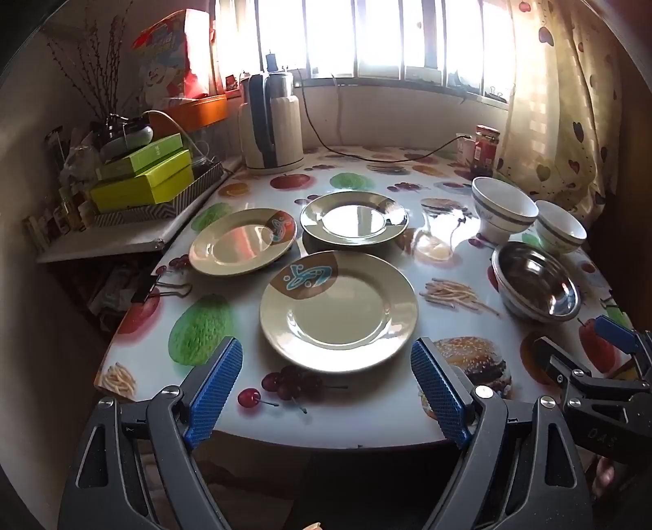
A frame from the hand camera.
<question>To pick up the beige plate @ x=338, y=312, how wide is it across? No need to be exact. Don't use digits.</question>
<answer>One hundred forty-eight millimetres.</answer>
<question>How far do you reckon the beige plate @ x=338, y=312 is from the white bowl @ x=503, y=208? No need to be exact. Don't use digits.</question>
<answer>Two hundred forty-five millimetres.</answer>
